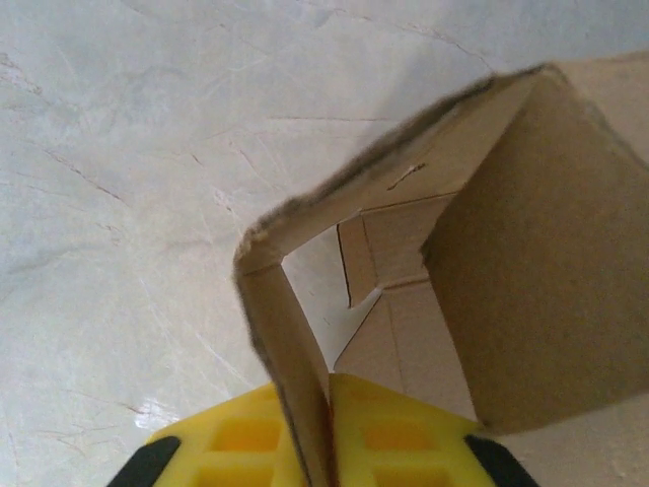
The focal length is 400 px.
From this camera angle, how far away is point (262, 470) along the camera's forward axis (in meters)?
0.06

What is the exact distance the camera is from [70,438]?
0.622 ft

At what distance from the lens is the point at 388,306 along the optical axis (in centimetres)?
19.4

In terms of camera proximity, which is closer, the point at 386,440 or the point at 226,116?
the point at 386,440

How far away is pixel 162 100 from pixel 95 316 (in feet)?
0.35

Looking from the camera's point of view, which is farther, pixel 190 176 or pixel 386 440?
pixel 190 176

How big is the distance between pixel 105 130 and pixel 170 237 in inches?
2.28

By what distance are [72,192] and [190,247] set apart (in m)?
0.06

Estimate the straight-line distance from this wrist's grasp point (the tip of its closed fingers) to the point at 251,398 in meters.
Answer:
0.02

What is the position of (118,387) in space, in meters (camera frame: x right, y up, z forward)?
(-0.096, -0.068, 0.190)

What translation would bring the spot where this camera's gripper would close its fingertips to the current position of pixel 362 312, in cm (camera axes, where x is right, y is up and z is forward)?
(2.1, 0.2, 10.1)

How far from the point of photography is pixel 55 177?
183 mm

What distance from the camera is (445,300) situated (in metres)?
0.17

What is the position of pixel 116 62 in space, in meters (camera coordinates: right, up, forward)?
(-0.094, 0.084, 0.182)

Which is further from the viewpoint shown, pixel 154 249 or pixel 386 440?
pixel 154 249

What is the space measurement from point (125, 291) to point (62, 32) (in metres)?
0.12

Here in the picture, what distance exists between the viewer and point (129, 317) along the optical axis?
0.618 feet

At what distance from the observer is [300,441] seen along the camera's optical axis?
62mm

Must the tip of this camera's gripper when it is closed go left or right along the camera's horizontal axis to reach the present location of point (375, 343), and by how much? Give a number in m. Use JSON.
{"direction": "right", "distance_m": 0.027}

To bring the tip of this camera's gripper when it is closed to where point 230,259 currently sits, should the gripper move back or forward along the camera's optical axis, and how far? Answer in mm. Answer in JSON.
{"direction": "forward", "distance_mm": 97}

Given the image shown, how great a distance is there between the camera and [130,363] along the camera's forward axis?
0.19 meters

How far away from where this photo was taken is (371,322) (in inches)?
7.66

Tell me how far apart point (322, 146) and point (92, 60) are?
0.371 ft

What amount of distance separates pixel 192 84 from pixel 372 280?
12.5 centimetres

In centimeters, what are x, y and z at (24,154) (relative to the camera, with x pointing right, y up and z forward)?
(-13.6, 4.2, 18.2)
